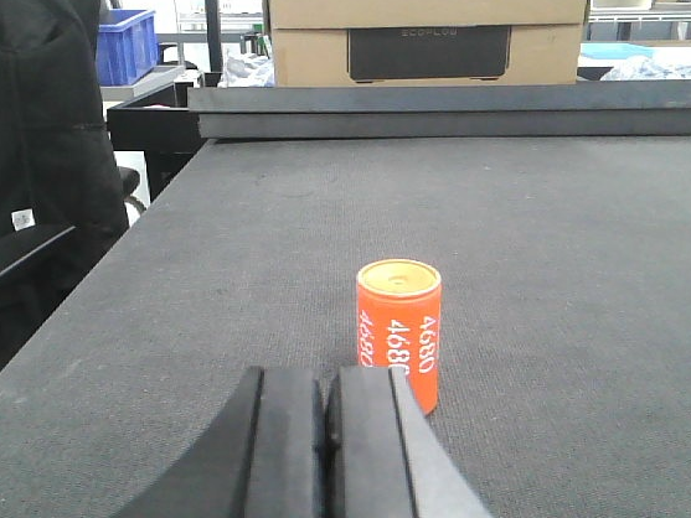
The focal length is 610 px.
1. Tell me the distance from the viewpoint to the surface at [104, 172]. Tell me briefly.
The surface at [104, 172] is at a depth of 97.9 cm.
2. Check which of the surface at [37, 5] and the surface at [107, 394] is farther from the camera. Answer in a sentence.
Comparing the surface at [37, 5] with the surface at [107, 394], the object at greater depth is the surface at [37, 5].
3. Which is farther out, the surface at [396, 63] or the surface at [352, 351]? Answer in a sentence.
Ranking the surface at [396, 63] and the surface at [352, 351] by depth, the farther comes out as the surface at [396, 63].
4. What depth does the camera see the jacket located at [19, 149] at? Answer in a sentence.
Along the camera's viewing axis, the jacket located at [19, 149] is 89.0 cm out.
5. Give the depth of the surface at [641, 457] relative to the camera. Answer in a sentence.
The estimated depth of the surface at [641, 457] from the camera is 32.2 cm.
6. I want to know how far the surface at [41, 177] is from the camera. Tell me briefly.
The surface at [41, 177] sits 91.4 cm from the camera.
